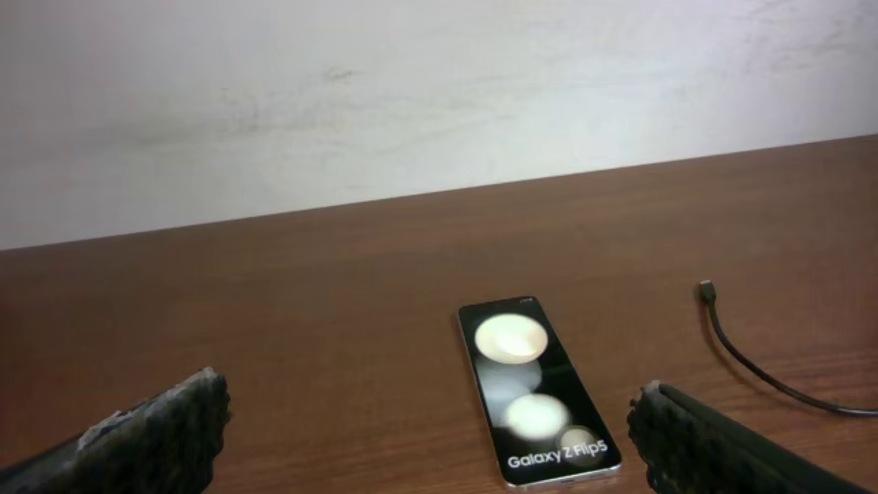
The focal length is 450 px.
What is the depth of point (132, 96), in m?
0.526
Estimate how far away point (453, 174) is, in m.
0.619
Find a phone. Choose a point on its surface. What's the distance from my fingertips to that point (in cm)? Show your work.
Where the fingertips would meet: pixel (435, 405), depth ≈ 9.5 cm
Phone: pixel (556, 448), depth ≈ 26.4 cm
Ahead = object depth - fingertip depth = 26.4 - 9.5 = 16.9 cm
Right of the fingertips ≈ 7.0 cm
Down from the fingertips ≈ 8.6 cm
Total distance = √(ahead² + right² + down²) = √(16.9² + 7.0² + 8.6²) = 20.2 cm
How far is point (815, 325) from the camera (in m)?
0.337
